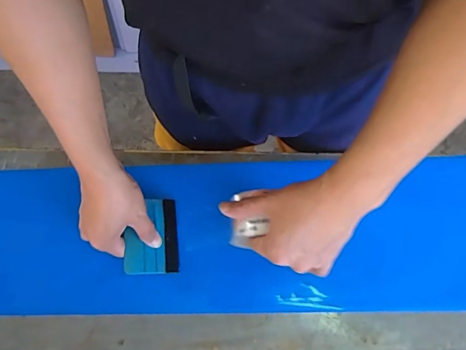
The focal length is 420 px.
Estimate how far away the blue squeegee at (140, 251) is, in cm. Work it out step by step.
Endpoints: (151, 199), (151, 274)
Physical size ~ 9.7 cm
Size in pixels = 274 - 199 = 75 px
Depth = focal length * physical size / size in pixels = 420 * 9.7 / 75 = 54.3 cm
